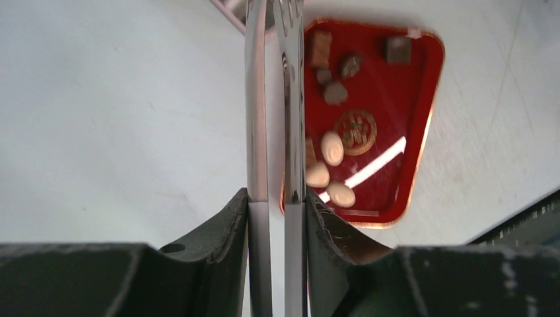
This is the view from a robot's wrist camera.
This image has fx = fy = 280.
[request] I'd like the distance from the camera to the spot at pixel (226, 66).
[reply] about 12.4 inches
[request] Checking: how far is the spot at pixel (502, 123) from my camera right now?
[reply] about 14.4 inches
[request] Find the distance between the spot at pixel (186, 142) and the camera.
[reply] about 13.3 inches
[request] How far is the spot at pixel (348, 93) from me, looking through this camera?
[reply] about 13.1 inches
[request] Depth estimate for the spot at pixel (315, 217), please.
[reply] about 3.9 inches
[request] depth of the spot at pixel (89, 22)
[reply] about 11.5 inches
